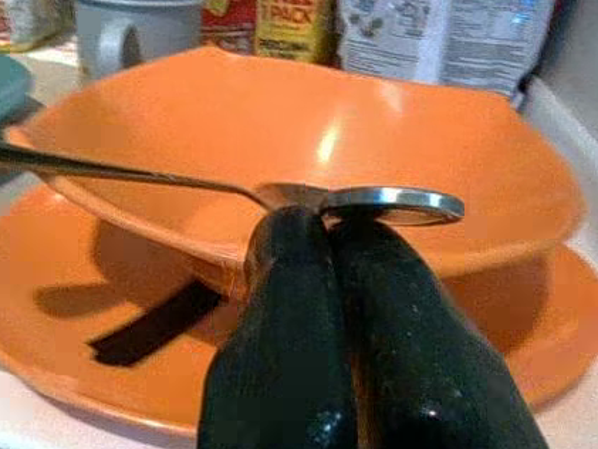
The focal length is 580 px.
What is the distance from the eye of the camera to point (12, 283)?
7.50 inches

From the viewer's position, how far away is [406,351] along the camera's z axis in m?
0.06

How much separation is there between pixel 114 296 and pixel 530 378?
0.449 feet

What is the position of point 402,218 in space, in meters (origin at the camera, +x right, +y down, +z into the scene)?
(0.017, -0.001, 0.093)

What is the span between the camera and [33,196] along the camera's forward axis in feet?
0.78

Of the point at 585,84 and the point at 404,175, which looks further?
the point at 585,84

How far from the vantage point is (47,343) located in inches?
6.69

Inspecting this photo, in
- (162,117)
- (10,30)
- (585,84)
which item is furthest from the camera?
(10,30)

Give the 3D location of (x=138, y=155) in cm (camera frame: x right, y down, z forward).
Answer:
(-6.6, -2.8, 23.2)

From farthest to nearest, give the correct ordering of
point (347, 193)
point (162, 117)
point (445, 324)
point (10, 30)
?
point (10, 30) > point (162, 117) > point (347, 193) > point (445, 324)

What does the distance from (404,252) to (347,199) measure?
0.01 metres

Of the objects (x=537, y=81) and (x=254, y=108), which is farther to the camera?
(x=537, y=81)

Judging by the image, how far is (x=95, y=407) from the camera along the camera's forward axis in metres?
0.15

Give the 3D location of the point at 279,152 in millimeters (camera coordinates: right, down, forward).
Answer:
(-10, -35, 273)

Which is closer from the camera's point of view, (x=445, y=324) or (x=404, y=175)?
(x=445, y=324)

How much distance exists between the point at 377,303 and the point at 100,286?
0.15 m

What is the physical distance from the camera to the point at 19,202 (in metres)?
0.23

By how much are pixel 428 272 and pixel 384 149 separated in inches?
7.79

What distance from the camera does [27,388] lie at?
6.63 inches

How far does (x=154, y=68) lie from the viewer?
0.26 m

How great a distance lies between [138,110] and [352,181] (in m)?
0.10

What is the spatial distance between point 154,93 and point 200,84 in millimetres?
26

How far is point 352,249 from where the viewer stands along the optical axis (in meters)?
0.08
